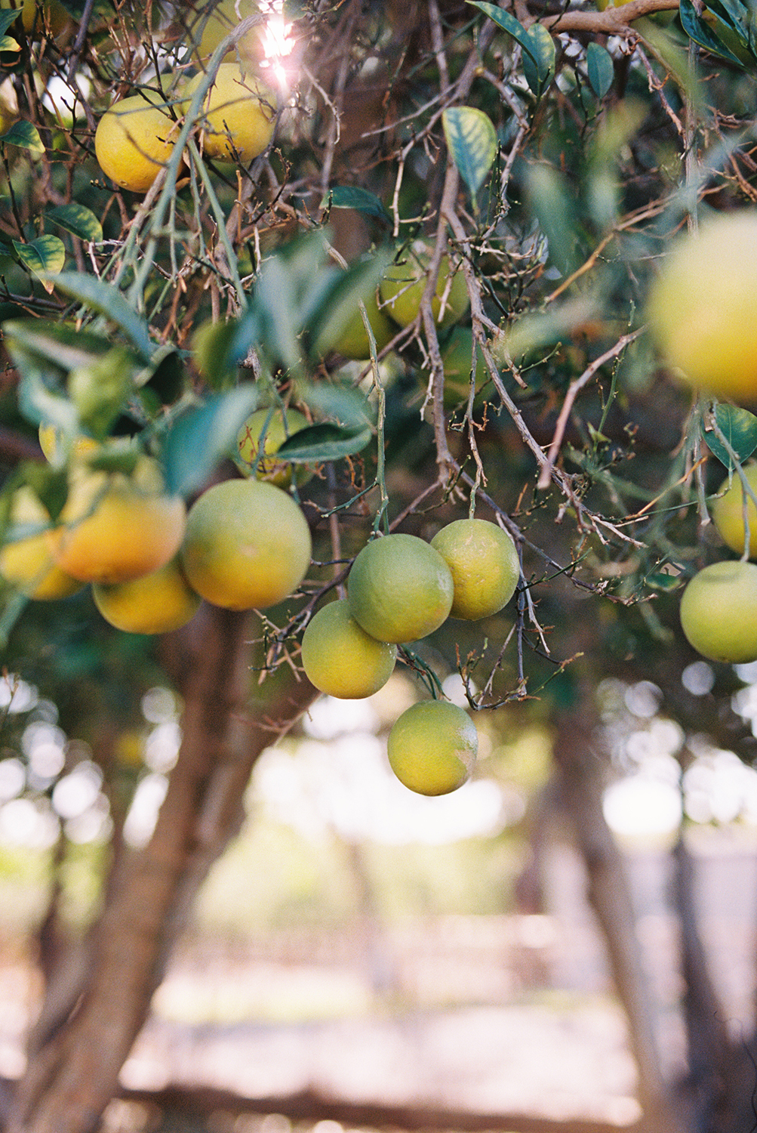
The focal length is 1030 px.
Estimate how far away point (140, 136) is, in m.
0.83
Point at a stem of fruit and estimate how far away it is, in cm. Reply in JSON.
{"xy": [378, 428], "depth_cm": 75.6}
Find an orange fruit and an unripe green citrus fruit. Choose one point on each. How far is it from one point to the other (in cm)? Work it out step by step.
Orange fruit: at (117, 523), depth ≈ 53.4 cm
Unripe green citrus fruit: at (246, 545), depth ≈ 58.2 cm
Difference across the image ≈ 6.2 cm
Depth difference = 58.2 − 53.4 = 4.8 cm
Distance = √(difference across the image² + depth difference²) = √(6.2² + 4.8²) = 7.8 cm
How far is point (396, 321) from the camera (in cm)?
99.5
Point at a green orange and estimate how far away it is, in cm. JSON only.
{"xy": [399, 588], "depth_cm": 67.3}
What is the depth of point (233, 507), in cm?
59.3
